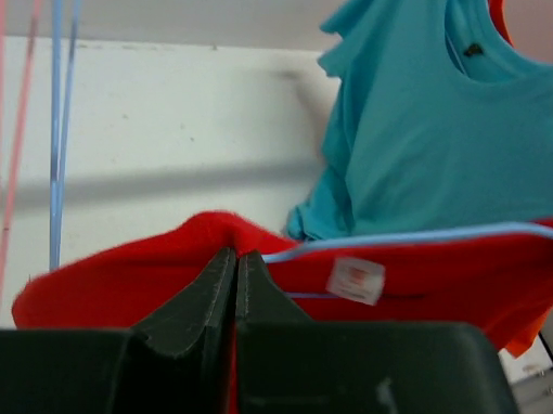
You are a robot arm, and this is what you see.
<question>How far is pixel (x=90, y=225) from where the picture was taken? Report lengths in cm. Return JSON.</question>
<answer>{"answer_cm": 55.3}</answer>
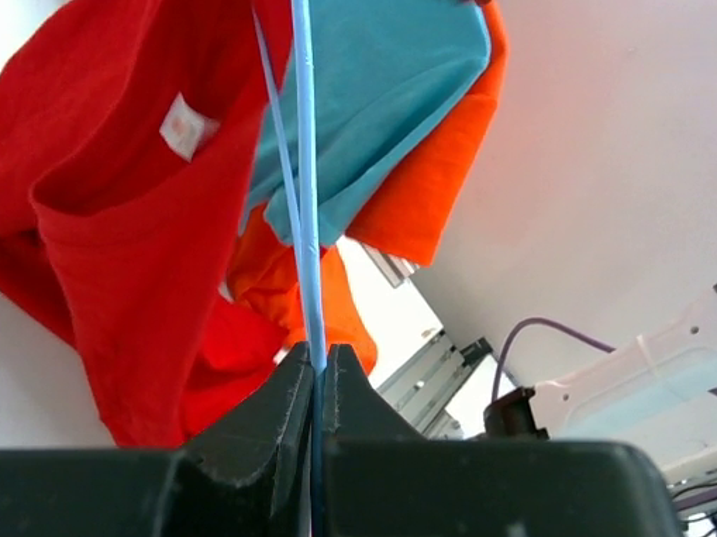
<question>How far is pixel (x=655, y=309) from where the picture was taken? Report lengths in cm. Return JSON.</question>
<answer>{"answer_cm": 74.1}</answer>
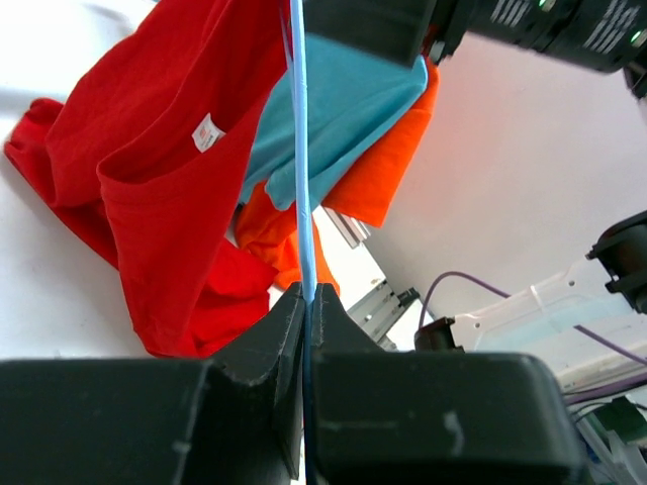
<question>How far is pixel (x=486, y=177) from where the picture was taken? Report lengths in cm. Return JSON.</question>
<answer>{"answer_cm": 73.2}</answer>
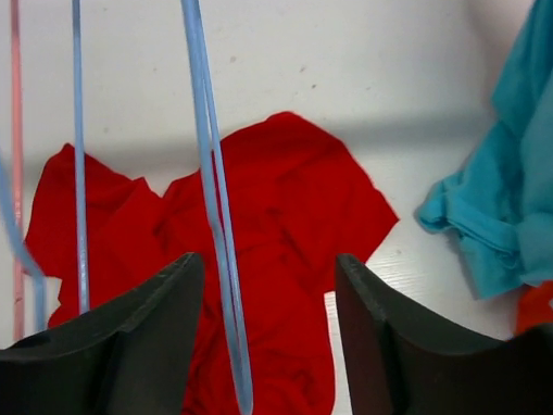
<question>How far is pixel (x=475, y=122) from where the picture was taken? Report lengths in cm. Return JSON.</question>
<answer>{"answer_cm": 54.4}</answer>
